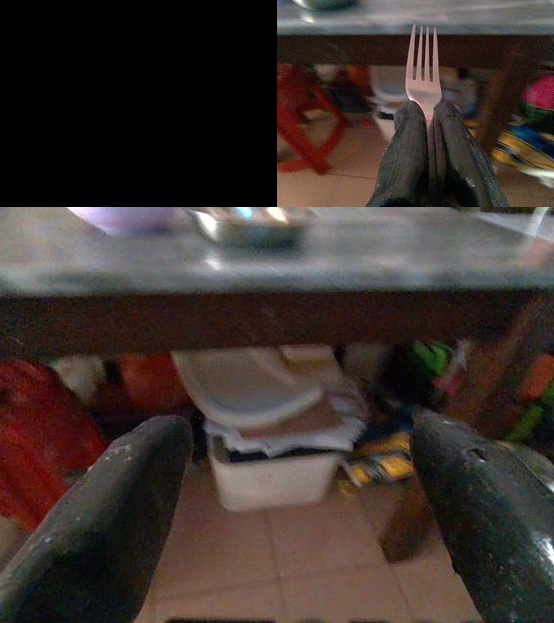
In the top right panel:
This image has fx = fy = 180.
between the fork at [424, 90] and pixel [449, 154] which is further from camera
The fork at [424, 90]

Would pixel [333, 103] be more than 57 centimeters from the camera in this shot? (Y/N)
Y

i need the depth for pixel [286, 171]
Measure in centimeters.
85.5 centimeters

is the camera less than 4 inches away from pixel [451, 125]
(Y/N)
Y

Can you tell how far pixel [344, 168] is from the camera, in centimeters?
87.9 centimeters

